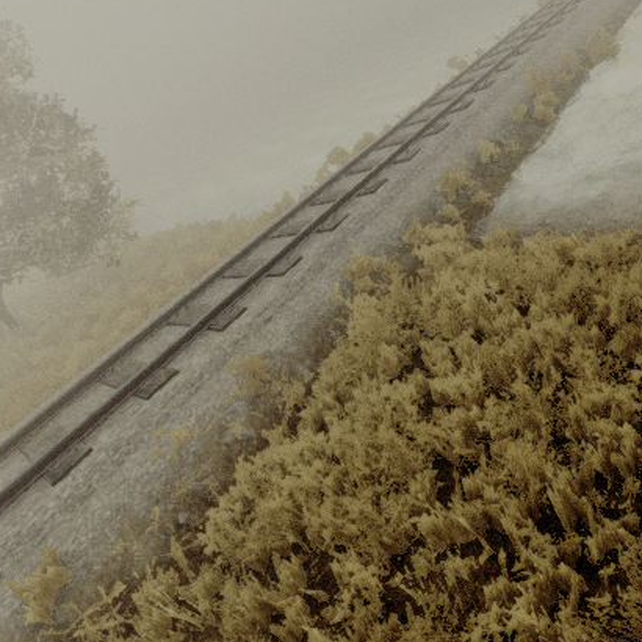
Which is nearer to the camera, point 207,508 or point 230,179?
point 207,508

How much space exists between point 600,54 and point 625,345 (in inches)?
444

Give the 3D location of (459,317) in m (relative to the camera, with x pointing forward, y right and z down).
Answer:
(5.76, 1.62, -0.07)

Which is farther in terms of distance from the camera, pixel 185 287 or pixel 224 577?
pixel 185 287

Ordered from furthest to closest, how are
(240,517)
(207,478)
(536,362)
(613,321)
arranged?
(207,478) > (240,517) > (536,362) > (613,321)

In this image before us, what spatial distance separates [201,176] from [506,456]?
113 feet

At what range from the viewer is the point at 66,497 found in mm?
6387

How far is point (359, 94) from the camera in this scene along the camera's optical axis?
3389cm

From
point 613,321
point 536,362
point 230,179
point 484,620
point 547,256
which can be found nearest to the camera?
point 484,620

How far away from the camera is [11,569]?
19.5ft

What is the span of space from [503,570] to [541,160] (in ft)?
26.3

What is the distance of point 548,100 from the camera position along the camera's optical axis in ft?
34.0

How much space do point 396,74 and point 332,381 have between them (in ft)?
112

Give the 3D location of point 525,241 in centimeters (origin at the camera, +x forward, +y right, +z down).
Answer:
(650, 277, -108)

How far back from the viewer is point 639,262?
491 cm

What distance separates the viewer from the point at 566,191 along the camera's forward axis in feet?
24.9

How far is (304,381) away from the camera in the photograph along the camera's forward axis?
21.5 feet

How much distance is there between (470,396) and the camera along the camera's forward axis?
472 cm

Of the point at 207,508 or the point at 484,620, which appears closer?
the point at 484,620

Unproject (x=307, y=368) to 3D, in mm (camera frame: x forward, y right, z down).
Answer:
(6648, -149, 578)

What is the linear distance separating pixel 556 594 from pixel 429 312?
3.33m

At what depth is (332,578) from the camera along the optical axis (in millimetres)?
4438
